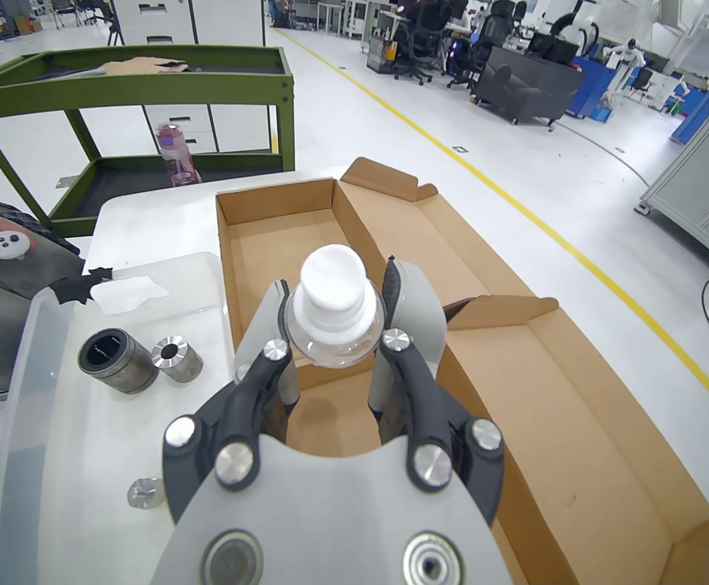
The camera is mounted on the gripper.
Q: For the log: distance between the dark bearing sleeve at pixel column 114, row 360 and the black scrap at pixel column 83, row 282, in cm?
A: Roughly 10.0 cm
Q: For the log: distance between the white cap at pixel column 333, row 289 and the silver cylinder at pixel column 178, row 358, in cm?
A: Roughly 28.3 cm
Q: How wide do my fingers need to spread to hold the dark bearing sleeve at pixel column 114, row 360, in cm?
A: Roughly 5.5 cm
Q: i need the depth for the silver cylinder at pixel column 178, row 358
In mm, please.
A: Roughly 285 mm
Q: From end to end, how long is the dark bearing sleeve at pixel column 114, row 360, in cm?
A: Roughly 8.3 cm
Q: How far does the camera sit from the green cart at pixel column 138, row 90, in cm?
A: Roughly 47.3 cm
